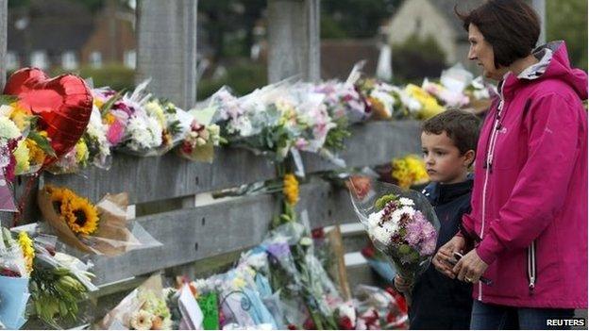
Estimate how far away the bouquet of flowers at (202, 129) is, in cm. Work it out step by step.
Endpoints: (208, 103), (208, 162)
Real span ≈ 29.0 cm
Apparent span = 162 - 103 = 59 px
Focal length ≈ 2370 px
Distance = focal length × real span / apparent span = 2370 × 29.0 / 59 = 1164.9 cm
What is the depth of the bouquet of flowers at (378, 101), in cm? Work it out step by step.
Endpoints: (360, 94), (400, 94)
Real span ≈ 26.4 cm
Apparent span = 400 - 360 = 40 px
Distance = focal length × real span / apparent span = 2370 × 26.4 / 40 = 1564.2 cm
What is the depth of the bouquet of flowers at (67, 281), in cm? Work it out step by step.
Endpoints: (53, 237), (53, 328)
Real span ≈ 35.1 cm
Apparent span = 328 - 237 = 91 px
Distance = focal length × real span / apparent span = 2370 × 35.1 / 91 = 914.1 cm
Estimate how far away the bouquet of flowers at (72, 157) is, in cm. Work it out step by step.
Endpoints: (48, 171), (84, 139)
Real span ≈ 19.4 cm
Apparent span = √((84 - 48)² + (171 - 139)²) = 48 px
Distance = focal length × real span / apparent span = 2370 × 19.4 / 48 = 957.9 cm
